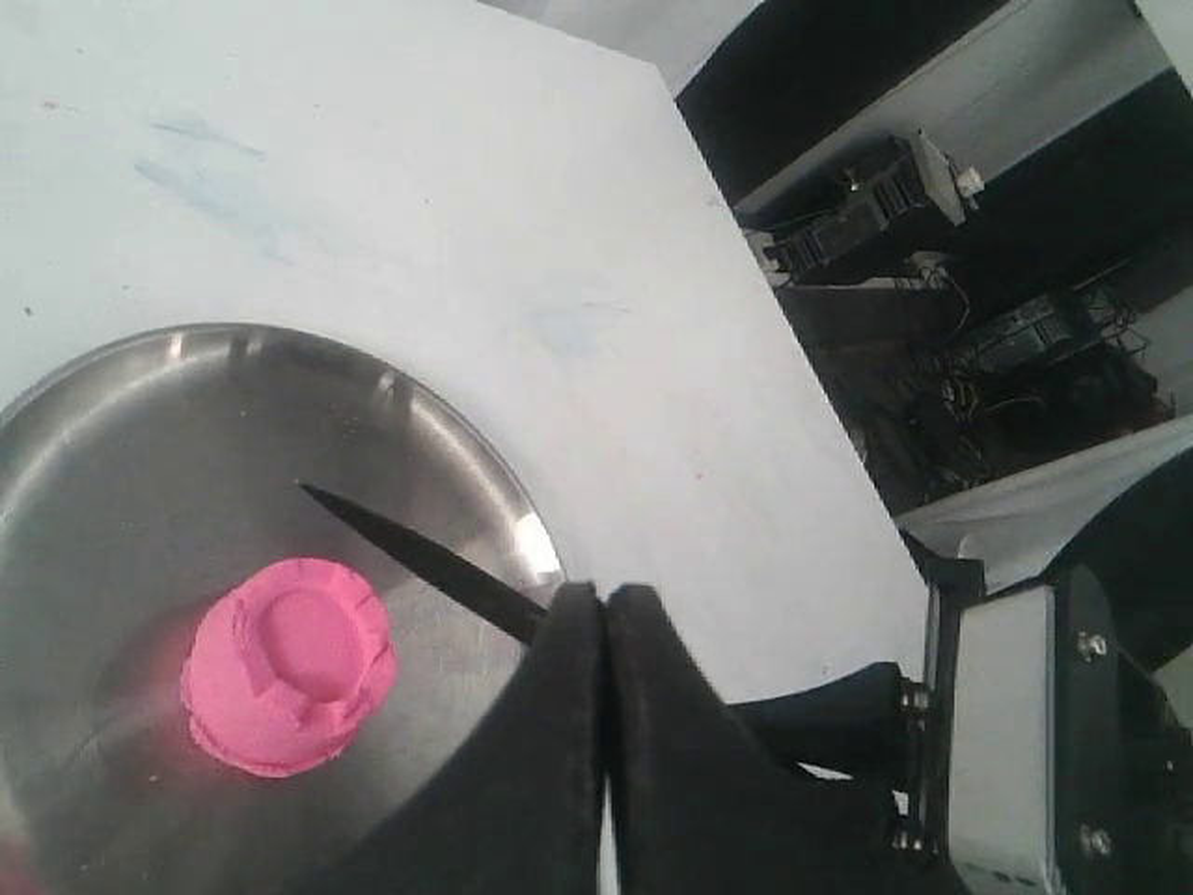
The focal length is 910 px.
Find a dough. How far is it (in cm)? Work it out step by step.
Pixel: (291, 662)
Endpoints: (210, 606), (360, 726)
Size in the image = √((360 - 210)² + (726 - 606)²) = 192 px
Physical size ≈ 6.6 cm
Distance = focal length × physical size / size in the image = 910 × 6.6 / 192 = 31.3 cm
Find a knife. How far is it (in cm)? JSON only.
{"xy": [412, 550], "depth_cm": 39.9}
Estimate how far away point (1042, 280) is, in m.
3.277
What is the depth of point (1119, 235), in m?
3.112
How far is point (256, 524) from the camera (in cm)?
35.5
